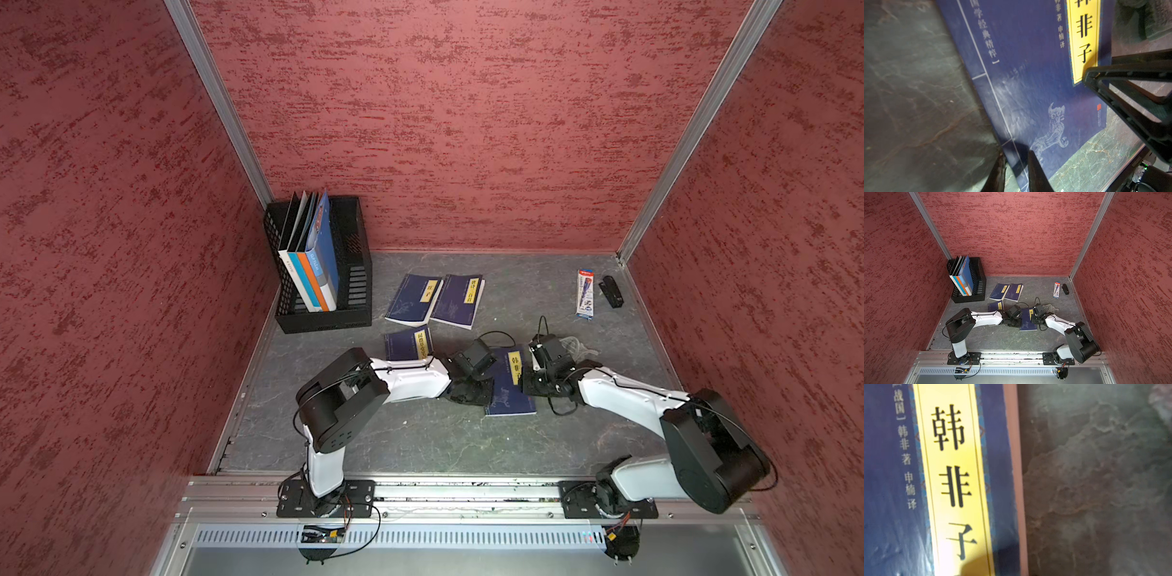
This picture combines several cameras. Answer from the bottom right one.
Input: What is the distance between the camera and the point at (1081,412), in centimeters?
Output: 9.4 centimeters.
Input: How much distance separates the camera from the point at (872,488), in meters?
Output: 0.105 meters.
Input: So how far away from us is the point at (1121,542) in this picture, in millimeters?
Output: 99 millimeters.
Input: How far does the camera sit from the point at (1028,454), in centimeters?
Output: 10.0 centimeters.
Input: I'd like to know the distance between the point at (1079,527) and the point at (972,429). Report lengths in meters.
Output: 0.059 meters.
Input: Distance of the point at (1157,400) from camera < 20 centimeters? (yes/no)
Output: Yes.
